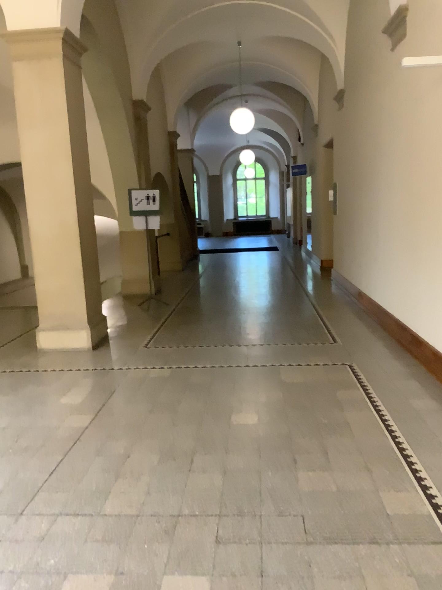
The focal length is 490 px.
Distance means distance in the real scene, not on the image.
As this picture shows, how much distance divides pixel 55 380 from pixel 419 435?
302 cm

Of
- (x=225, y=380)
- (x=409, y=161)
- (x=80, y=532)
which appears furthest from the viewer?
(x=409, y=161)

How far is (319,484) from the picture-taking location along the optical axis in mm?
2613

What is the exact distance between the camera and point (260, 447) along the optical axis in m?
3.03

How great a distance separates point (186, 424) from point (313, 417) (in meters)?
0.88

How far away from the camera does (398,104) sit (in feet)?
16.1

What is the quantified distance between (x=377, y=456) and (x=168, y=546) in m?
1.36

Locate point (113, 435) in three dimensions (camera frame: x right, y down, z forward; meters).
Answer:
(-0.71, 0.97, 3.27)

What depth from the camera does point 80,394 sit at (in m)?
4.03

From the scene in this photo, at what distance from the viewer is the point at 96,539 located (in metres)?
2.24

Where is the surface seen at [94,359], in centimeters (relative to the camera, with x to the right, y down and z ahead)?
(-127, 72, 500)

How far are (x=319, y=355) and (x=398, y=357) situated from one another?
71 centimetres

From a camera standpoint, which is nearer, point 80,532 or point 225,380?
point 80,532

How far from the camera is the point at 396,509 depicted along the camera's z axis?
2.37 m

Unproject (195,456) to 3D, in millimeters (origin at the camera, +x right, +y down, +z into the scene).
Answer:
(-146, 1003, 2949)

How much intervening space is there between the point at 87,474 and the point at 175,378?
1637 mm

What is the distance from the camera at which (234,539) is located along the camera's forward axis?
220 cm

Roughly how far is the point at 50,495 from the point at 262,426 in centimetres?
139

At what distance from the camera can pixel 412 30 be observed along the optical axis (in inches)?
172

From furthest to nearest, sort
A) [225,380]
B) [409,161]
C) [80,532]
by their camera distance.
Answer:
[409,161]
[225,380]
[80,532]

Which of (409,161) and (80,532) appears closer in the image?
(80,532)

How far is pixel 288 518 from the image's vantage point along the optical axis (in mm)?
2332
